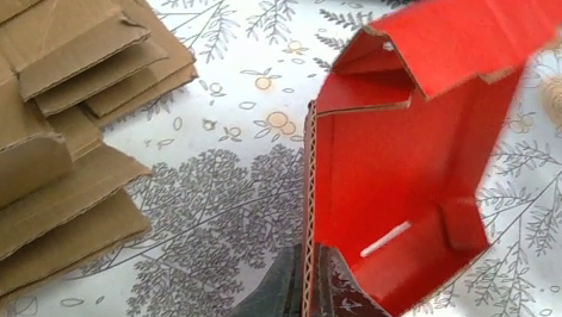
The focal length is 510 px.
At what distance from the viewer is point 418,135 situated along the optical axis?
20.6 cm

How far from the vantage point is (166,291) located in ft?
0.763

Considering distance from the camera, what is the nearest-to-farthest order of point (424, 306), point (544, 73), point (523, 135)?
point (424, 306) → point (523, 135) → point (544, 73)

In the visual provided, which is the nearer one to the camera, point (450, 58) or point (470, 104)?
point (450, 58)

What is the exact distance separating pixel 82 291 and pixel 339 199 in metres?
0.120

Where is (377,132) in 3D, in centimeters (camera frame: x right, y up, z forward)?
(3.6, 0.9, 18.8)

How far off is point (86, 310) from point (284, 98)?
14.7 centimetres

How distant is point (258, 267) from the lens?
0.801ft

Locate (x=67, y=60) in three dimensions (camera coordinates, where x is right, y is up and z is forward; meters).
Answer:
(-0.089, 0.041, 0.226)

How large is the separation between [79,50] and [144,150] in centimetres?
5.6

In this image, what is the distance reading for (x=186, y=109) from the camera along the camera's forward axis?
276 millimetres

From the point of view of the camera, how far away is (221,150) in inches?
10.57

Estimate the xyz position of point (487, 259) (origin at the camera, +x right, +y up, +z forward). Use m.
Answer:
(0.111, -0.054, 0.266)

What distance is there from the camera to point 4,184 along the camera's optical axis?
0.591ft

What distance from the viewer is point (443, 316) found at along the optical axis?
24.8 cm

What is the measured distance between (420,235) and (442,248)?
13 mm

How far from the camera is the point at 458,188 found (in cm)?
25.8

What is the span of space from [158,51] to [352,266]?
0.134 metres

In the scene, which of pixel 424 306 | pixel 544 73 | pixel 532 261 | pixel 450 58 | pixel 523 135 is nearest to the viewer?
pixel 450 58

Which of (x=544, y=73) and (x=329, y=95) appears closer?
(x=329, y=95)

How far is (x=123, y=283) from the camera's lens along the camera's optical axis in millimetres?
232

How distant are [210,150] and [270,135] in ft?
0.108

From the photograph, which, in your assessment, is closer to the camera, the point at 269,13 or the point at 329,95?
the point at 329,95
